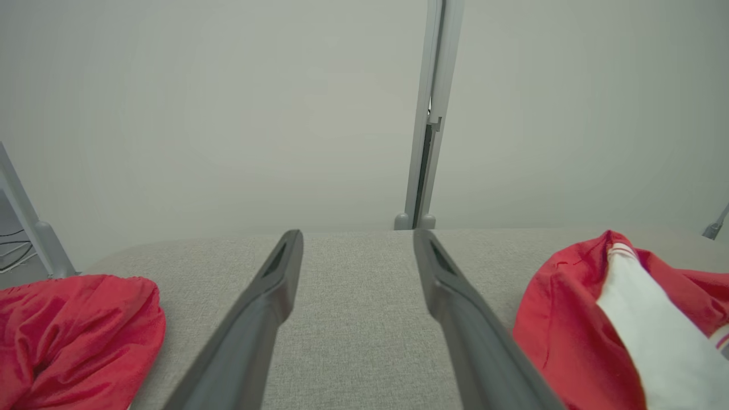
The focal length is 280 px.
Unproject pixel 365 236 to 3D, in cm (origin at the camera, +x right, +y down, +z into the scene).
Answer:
(0.1, 3.1, 44.8)

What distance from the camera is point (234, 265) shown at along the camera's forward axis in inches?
14.40

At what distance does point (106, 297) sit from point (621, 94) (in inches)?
40.78

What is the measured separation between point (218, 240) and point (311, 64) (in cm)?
42.2

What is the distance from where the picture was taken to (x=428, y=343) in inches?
10.12

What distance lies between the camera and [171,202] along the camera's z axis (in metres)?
0.714

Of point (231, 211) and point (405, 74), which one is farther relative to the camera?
point (231, 211)

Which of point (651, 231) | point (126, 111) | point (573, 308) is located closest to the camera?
point (573, 308)

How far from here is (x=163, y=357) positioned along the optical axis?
0.238 m

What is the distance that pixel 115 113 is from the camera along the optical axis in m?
0.600

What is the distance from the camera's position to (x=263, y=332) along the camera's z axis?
2.65 inches

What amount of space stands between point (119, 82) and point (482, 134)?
0.839 m

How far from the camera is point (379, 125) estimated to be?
2.232 feet

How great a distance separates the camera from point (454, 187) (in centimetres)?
77.1

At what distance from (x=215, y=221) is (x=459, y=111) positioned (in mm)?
696

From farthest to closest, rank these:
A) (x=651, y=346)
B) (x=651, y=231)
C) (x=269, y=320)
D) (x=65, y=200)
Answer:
1. (x=65, y=200)
2. (x=651, y=231)
3. (x=651, y=346)
4. (x=269, y=320)

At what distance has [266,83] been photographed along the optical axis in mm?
612

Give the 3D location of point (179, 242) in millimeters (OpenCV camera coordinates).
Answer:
(-293, 40, 433)

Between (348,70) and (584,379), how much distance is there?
64.4cm

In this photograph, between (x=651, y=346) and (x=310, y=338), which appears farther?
(x=310, y=338)

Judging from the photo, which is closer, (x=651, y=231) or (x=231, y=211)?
(x=651, y=231)

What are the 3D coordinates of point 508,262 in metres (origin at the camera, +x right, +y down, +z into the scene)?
(0.196, 0.062, 0.377)

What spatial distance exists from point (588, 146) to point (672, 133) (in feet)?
0.824
